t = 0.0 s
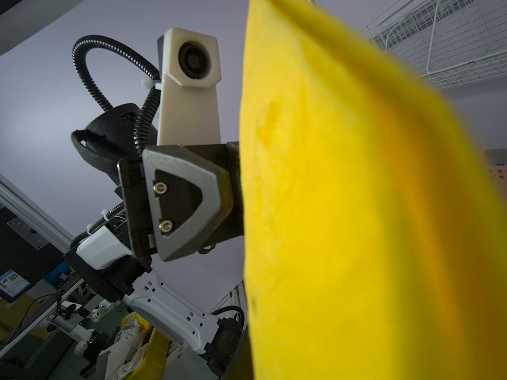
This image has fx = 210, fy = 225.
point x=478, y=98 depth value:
43 centimeters
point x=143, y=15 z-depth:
64 centimeters
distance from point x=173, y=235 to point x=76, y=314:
95 centimeters
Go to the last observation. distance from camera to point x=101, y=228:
37 centimeters
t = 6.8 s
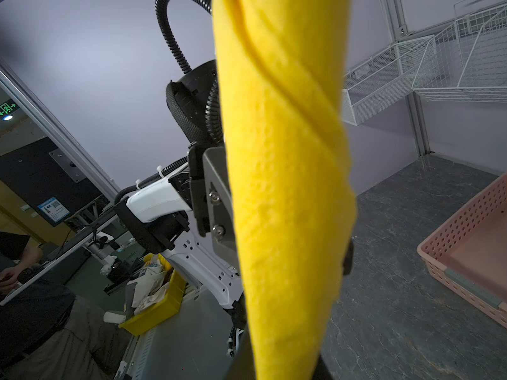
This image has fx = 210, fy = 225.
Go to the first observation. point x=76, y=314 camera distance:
80 centimeters
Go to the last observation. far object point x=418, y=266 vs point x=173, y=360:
point x=173, y=360
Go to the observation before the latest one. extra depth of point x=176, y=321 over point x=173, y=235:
33 centimeters
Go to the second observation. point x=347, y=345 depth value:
44 centimeters
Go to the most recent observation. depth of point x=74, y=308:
120 centimeters
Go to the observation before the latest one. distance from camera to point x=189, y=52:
15 centimeters
